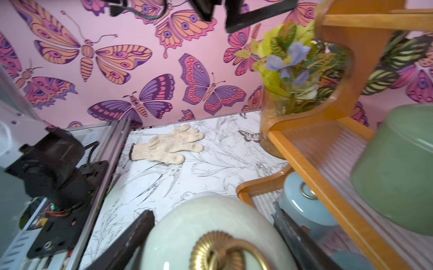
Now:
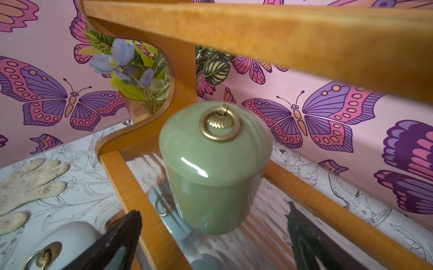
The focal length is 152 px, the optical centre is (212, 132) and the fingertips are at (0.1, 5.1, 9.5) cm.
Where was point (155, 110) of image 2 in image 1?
[292, 107]
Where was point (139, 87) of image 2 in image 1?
[291, 85]
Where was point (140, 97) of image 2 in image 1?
[286, 94]
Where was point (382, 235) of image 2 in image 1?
out of view
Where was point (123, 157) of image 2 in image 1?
[287, 137]
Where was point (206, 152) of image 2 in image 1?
out of view
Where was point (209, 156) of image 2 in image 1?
out of view
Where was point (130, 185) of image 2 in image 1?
[302, 159]
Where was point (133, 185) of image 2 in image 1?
[303, 160]
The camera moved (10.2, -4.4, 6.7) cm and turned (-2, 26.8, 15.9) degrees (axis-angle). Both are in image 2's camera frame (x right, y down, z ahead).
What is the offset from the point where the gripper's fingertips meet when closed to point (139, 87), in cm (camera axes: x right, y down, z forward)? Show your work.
Match in image 1: (291, 85)
Lens distortion: small
Corrected for the turn = (291, 85) rotated by (2, -26.8, -15.9) degrees = (200, 75)
Shift in x = 200 - 139 = 61 px
Pixels from centre = 200 - 212 = -12 px
Depth = (focal length * move right - pixels from centre * move ahead) / shift = (152 * 10.2 - (-12) * 6.7) / 61 = (1550.4 - (-80.4)) / 61 = 1630.8 / 61 = 26.7 cm
Right of the camera: about -12.9 cm
Down from the camera: about -7.4 cm
From the fingertips = (right, down, depth) - fingertips = (-12.9, -7.4, 26.7) - (0.1, 5.1, 9.5) = (-13.0, -12.5, 17.2) cm
Would closing now pinch that exact spot? no
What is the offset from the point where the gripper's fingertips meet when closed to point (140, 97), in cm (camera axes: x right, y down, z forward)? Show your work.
Match in image 1: (286, 94)
Lens distortion: small
Corrected for the turn = (286, 94) rotated by (2, -26.8, -15.9) degrees = (198, 84)
Shift in x = 198 - 140 = 58 px
Pixels from centre = 198 - 212 = -14 px
Depth = (focal length * move right - pixels from centre * move ahead) / shift = (152 * 10.2 - (-14) * 6.7) / 58 = (1550.4 - (-93.8)) / 58 = 1644.2 / 58 = 28.3 cm
Right of the camera: about -13.4 cm
Down from the camera: about -6.1 cm
From the fingertips = (right, down, depth) - fingertips = (-13.4, -6.1, 28.3) - (0.1, 5.1, 9.5) = (-13.5, -11.2, 18.8) cm
Would closing now pinch that exact spot? no
